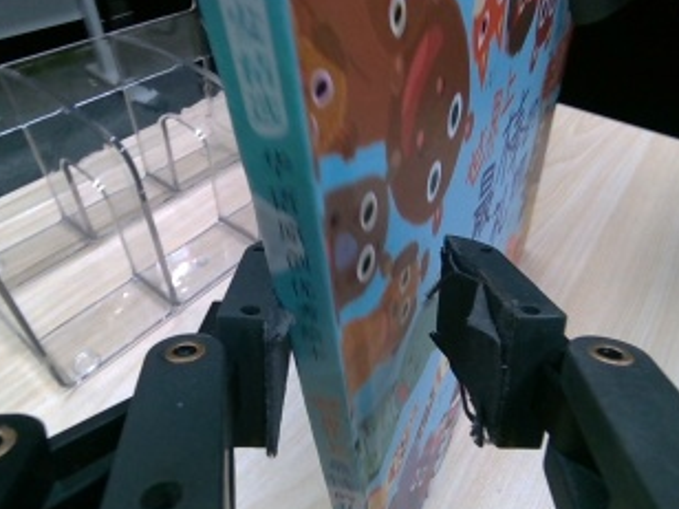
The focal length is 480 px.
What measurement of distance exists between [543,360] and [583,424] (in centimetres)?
1.3

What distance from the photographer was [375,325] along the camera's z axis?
9.0cm

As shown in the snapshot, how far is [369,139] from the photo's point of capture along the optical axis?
72 mm

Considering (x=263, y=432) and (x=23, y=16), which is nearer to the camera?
(x=263, y=432)

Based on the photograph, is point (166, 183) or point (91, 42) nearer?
point (91, 42)

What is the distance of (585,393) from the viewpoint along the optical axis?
62mm

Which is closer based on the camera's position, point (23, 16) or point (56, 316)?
point (56, 316)

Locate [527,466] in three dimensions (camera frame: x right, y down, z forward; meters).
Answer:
(0.097, 0.109, 0.248)

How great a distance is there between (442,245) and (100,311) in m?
0.259

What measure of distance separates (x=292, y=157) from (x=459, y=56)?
2.22 inches

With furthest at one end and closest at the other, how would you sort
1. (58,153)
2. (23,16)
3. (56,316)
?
1. (23,16)
2. (58,153)
3. (56,316)

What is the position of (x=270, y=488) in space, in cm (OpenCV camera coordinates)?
(-3.4, 11.5, 23.5)

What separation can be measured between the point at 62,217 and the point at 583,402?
39.8 centimetres

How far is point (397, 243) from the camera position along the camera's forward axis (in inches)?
3.59

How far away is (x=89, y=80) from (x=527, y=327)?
360 millimetres

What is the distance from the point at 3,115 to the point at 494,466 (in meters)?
0.360

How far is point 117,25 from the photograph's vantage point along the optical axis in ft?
7.581

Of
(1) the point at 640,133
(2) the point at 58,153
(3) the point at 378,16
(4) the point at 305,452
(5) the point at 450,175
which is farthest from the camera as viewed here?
(1) the point at 640,133

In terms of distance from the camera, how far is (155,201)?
39.2cm

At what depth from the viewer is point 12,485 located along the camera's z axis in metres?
0.047

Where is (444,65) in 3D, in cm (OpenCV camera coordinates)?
(2.0, -3.7, 9.2)

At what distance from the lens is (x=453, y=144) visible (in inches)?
4.35

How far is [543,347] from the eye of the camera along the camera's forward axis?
7.3cm
